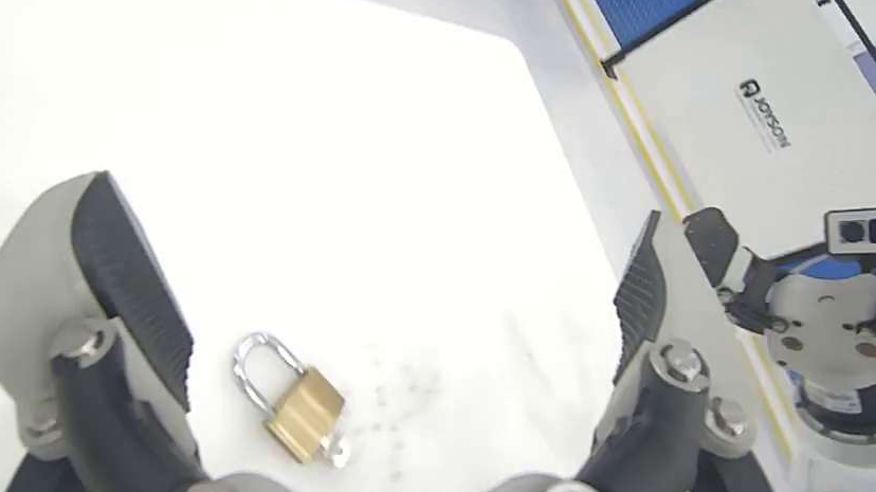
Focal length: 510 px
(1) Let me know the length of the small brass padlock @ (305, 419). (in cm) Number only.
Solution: 9.9
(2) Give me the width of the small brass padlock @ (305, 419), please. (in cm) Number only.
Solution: 4.3
